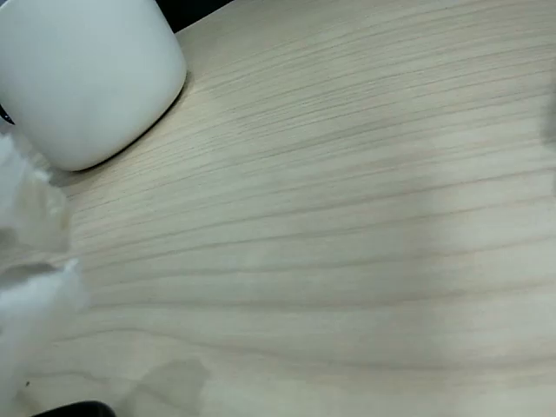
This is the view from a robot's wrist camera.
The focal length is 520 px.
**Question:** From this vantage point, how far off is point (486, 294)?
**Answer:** approx. 0.081 meters

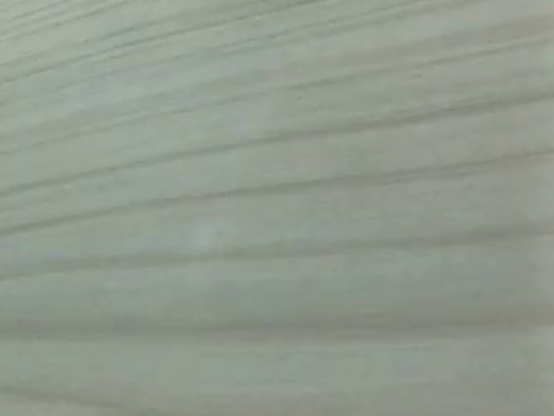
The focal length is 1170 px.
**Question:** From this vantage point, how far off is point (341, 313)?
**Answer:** approx. 0.109 meters

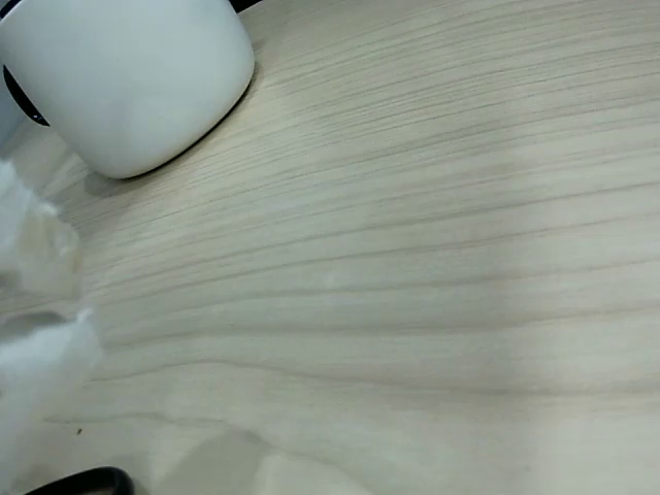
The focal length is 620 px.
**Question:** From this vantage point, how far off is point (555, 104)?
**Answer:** approx. 0.128 meters

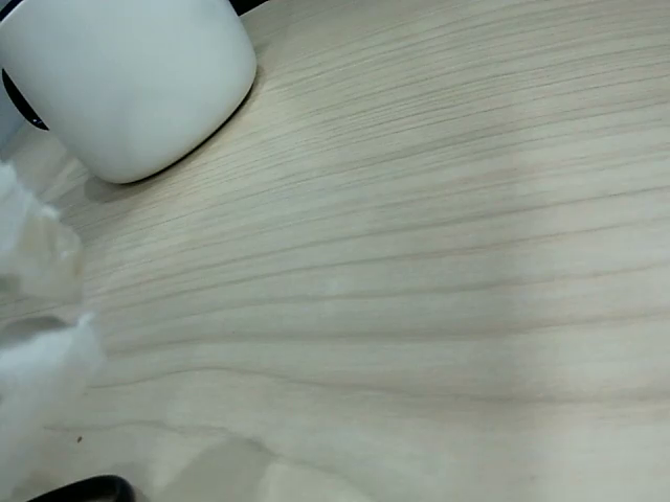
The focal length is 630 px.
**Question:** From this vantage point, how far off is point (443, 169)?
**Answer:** approx. 0.133 meters

